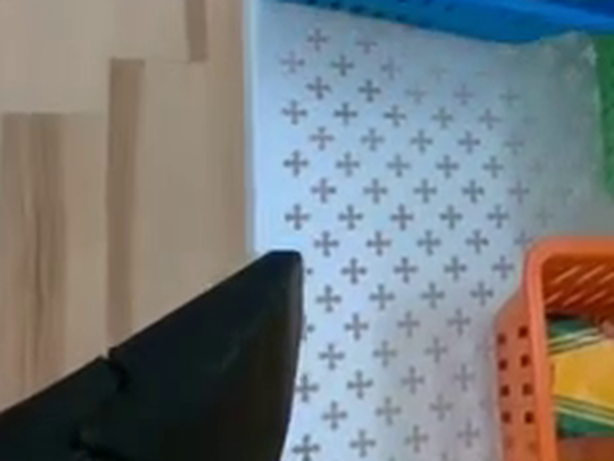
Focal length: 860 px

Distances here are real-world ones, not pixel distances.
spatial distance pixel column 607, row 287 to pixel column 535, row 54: 4 inches
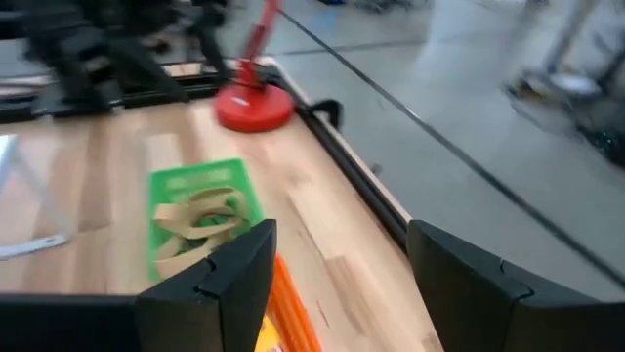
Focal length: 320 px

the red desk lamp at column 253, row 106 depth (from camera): 23 inches
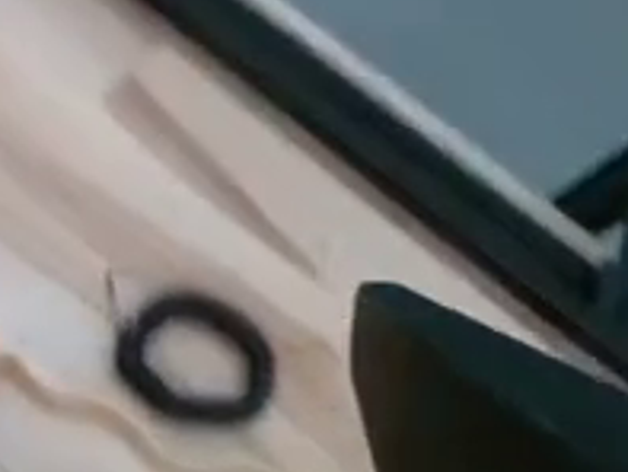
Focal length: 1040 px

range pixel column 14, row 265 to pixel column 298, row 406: 4 inches
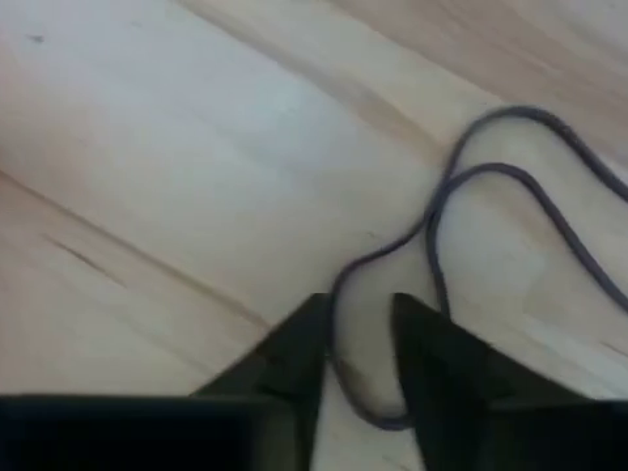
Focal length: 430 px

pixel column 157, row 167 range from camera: 4 inches
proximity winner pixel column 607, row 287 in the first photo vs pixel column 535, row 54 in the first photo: Pixel column 607, row 287 in the first photo
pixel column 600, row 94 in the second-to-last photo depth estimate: 66 inches
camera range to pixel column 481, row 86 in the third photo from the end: 115 inches
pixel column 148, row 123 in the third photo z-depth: 16 inches
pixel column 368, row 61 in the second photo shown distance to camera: 125 inches
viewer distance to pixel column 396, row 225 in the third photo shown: 16 inches
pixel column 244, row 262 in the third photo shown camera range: 15 inches
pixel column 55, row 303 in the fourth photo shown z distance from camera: 4 inches
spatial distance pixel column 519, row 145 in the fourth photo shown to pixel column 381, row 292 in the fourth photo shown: 2 inches
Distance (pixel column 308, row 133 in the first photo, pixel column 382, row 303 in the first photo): 2 inches
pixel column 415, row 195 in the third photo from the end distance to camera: 69 inches
